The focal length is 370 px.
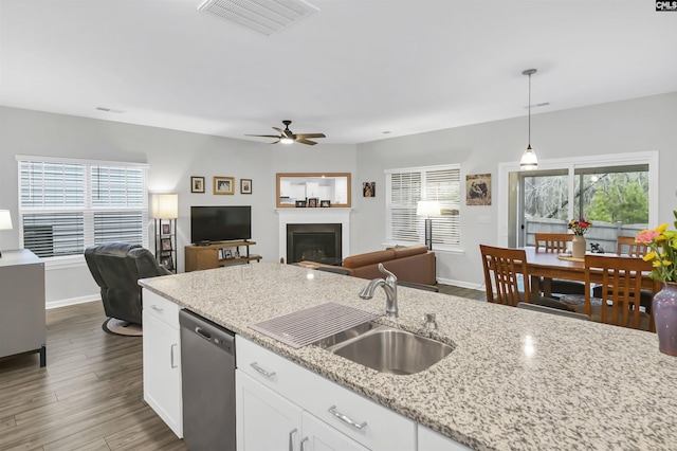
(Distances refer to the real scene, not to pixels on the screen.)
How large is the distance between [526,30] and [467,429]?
2897mm

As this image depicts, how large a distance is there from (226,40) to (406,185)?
4.74m

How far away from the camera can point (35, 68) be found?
3408 mm

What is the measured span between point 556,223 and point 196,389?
5392mm

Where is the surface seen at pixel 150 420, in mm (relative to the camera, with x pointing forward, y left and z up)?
(2402, 1232, -1281)

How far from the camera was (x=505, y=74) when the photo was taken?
3.64m

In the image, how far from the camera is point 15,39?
9.32ft

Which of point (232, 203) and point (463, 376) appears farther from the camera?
point (232, 203)

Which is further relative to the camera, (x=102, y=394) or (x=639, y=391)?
(x=102, y=394)

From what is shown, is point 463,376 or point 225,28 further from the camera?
point 225,28

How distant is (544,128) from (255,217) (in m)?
5.21

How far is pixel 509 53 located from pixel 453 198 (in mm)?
3475

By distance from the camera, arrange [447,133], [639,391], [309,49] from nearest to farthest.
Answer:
[639,391] → [309,49] → [447,133]

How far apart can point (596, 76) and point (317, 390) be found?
4.20 metres

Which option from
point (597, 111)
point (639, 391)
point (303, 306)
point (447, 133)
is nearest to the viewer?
point (639, 391)

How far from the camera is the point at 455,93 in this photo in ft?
14.0

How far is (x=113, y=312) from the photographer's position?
13.3 ft

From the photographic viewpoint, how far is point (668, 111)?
430 centimetres

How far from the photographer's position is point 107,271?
3.88m

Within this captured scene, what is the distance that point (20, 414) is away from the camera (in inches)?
97.2

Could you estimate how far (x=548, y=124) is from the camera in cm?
518

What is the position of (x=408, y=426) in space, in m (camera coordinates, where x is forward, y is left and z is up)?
(0.94, -0.18, -0.52)

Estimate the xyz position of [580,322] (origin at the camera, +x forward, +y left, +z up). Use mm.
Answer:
(1579, -1043, -417)
